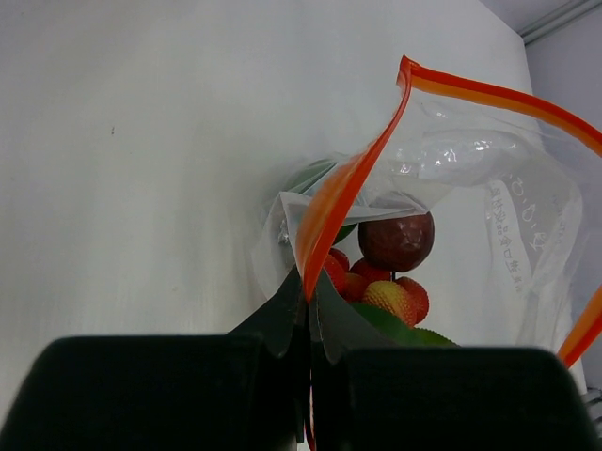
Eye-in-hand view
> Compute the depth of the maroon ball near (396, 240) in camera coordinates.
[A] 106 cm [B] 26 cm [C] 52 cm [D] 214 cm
B
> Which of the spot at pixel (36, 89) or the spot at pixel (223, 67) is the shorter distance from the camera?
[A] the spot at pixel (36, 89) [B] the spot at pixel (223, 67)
A
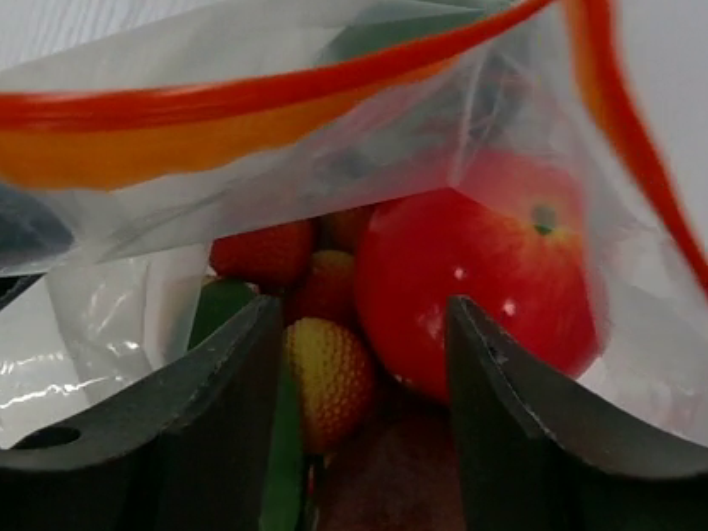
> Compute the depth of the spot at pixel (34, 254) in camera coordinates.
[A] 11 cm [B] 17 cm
A
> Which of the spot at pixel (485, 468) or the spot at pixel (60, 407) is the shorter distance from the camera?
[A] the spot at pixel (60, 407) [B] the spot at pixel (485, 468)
B
